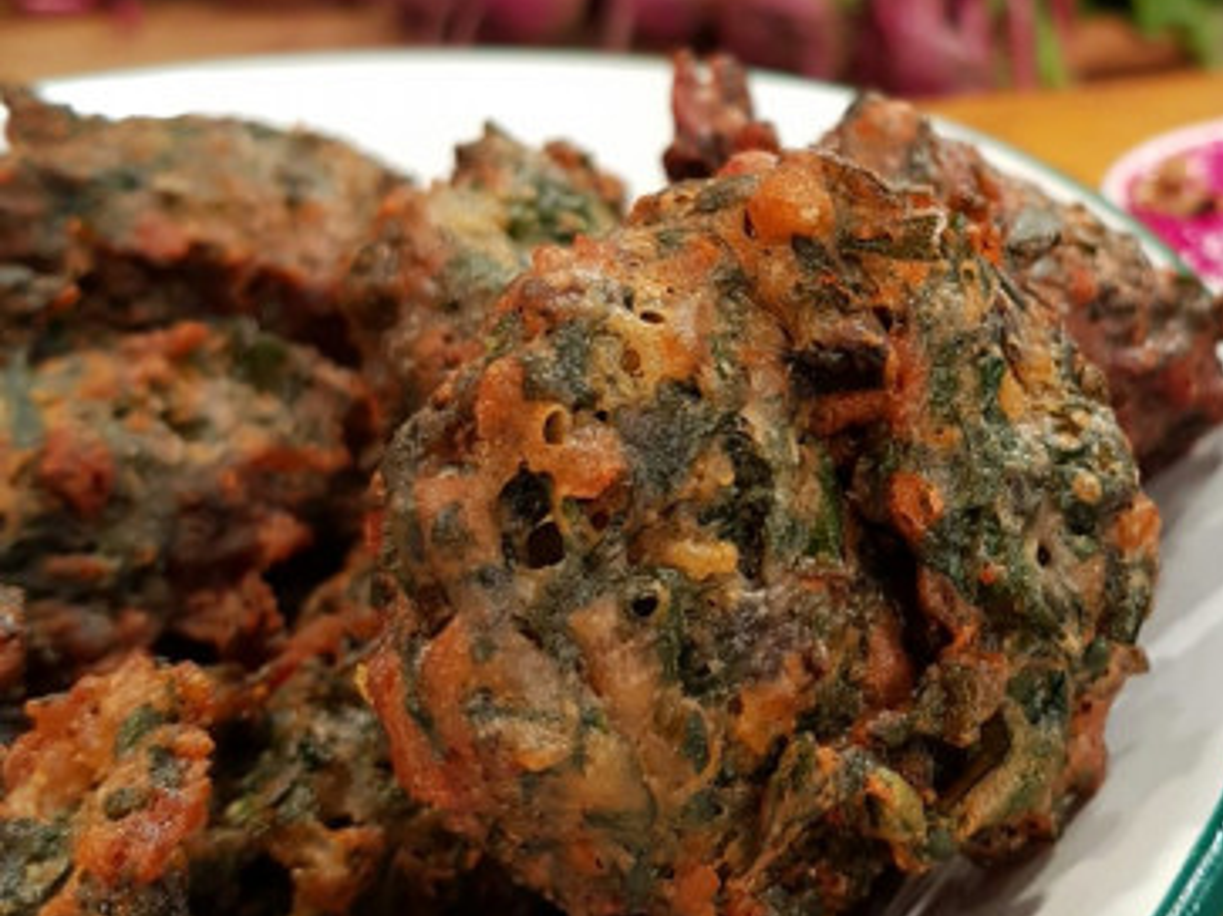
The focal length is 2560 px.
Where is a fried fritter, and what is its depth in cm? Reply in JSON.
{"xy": [759, 570], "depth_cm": 22.7}
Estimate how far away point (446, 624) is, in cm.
22.3
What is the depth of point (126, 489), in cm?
25.4
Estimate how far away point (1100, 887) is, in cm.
23.3
